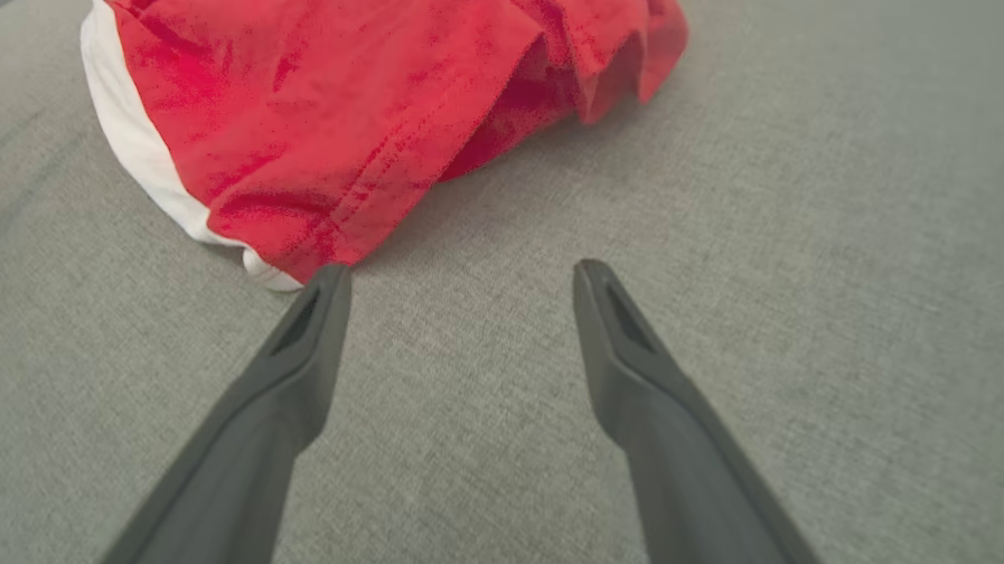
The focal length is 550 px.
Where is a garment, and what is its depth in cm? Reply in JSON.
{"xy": [313, 83], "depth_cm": 18.9}
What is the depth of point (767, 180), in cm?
18.2
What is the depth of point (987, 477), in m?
0.120
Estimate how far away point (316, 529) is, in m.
0.144
